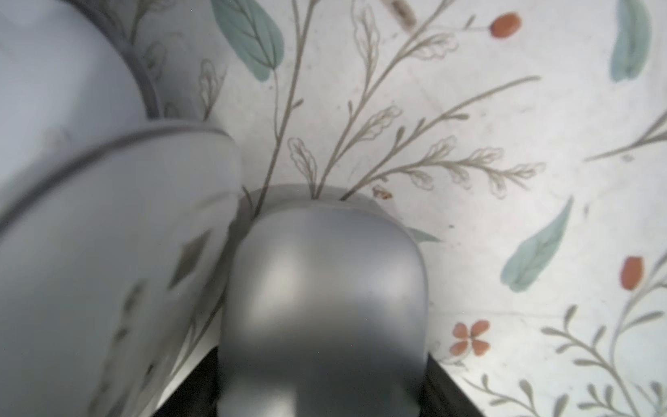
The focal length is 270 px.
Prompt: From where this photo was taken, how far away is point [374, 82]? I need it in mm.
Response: Somewhere near 78 mm.

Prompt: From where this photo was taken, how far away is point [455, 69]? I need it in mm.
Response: Maybe 78 mm.

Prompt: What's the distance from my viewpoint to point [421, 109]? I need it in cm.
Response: 8.0 cm from the camera.

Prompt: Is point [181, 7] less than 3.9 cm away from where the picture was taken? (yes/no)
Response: no

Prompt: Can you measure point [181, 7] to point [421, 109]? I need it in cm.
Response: Straight line: 7.2 cm.

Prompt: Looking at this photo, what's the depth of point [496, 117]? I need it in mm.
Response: I'd say 82 mm.

